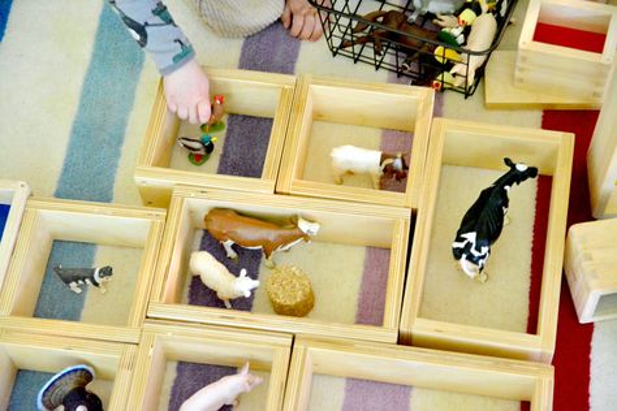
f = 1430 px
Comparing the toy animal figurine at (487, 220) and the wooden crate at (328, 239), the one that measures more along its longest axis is the wooden crate.
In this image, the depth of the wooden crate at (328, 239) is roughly 1.64 metres.
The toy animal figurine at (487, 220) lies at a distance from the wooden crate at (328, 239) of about 0.19 metres.
